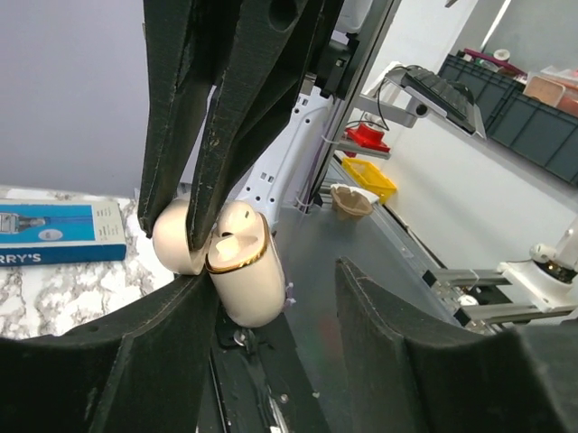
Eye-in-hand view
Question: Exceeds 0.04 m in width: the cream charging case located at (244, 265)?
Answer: nope

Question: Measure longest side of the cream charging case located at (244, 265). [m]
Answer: 0.04 m

